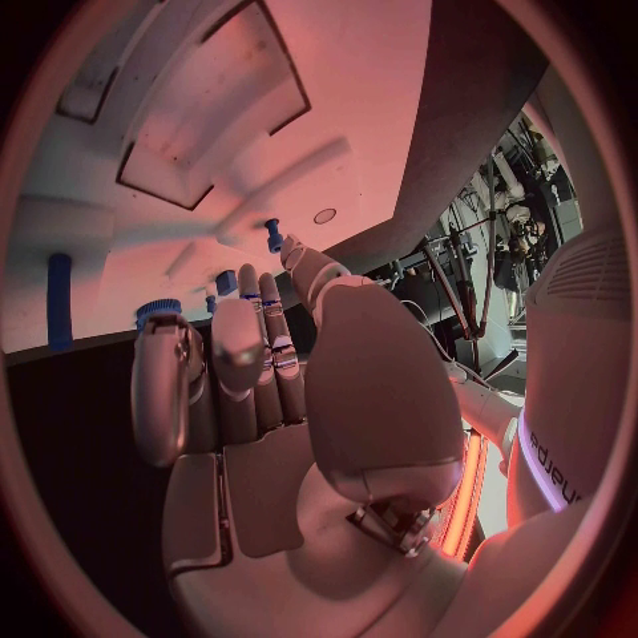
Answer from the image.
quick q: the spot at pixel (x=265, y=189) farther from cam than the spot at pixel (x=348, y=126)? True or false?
true
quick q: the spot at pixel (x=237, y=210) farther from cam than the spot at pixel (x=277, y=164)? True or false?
true
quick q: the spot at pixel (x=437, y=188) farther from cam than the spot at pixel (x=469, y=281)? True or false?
false
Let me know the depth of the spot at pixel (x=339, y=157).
9.3 cm
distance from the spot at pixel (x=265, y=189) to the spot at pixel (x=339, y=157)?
5.0 cm
